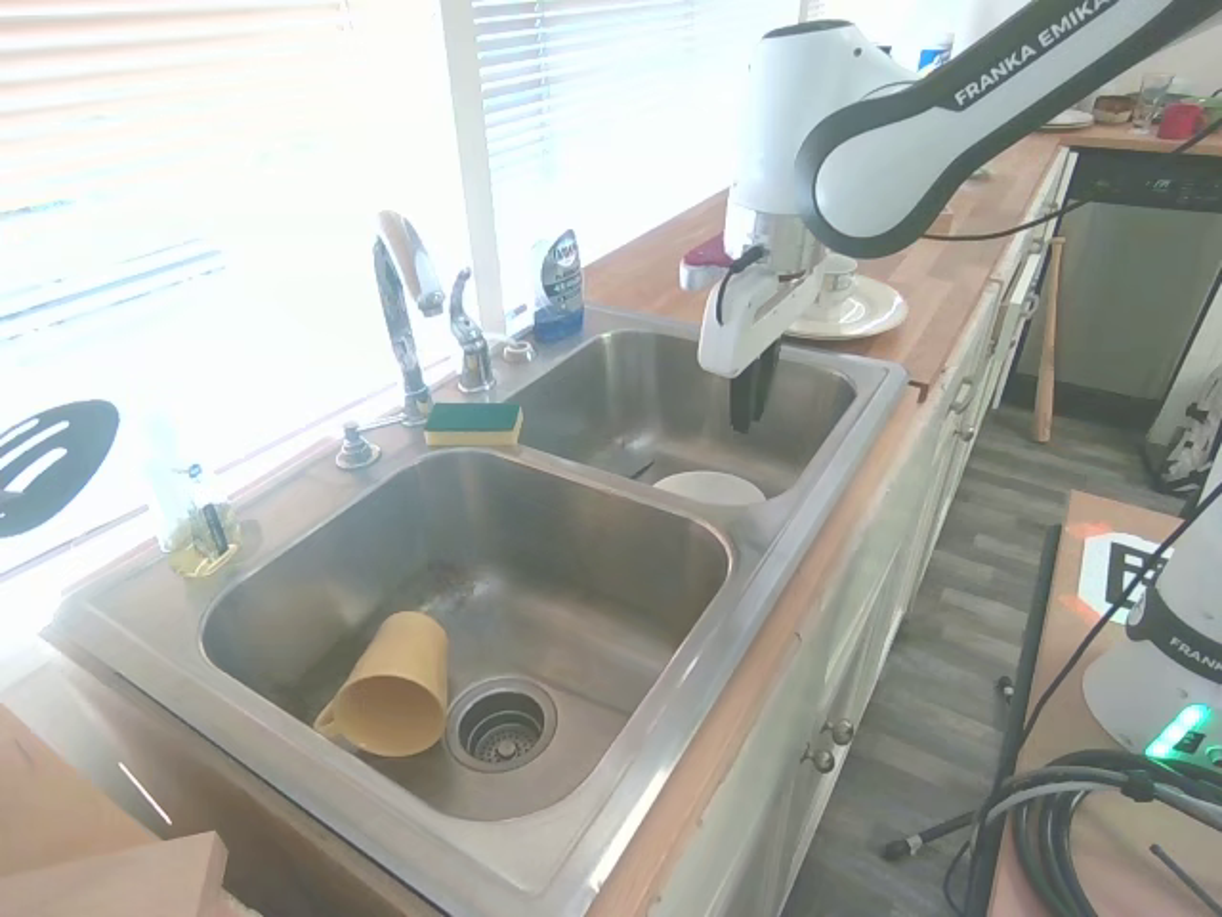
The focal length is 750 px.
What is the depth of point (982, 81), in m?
0.443
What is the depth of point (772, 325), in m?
0.680
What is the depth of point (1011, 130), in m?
0.449
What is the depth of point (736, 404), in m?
0.736
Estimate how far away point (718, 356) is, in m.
0.631
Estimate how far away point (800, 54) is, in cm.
54.6
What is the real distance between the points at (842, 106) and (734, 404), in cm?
27.7
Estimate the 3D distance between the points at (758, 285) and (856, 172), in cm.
14.8
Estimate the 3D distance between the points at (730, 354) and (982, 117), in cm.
24.3
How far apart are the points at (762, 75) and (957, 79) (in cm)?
16.1
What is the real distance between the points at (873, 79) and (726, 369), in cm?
23.9
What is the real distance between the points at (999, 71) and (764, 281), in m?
0.228
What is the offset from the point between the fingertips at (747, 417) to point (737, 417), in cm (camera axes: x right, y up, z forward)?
-1.3, -0.1, -2.2
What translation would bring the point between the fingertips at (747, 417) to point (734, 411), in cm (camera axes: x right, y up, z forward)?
-1.7, 0.4, -2.4
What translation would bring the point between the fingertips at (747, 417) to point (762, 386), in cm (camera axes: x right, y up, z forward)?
1.3, 3.0, -1.1
